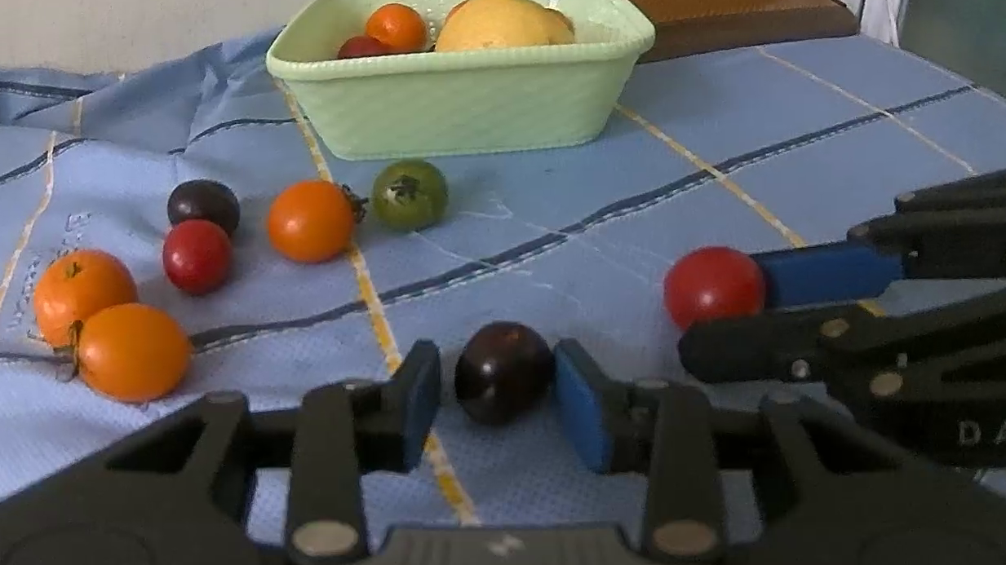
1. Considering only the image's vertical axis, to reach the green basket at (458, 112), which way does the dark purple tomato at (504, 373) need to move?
up
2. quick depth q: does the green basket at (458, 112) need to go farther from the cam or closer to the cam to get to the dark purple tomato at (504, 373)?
closer
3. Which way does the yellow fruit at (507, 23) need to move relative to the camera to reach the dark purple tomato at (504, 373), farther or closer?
closer
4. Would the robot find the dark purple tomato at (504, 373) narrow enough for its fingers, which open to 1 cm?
no
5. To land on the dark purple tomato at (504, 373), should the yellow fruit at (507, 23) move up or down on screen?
down
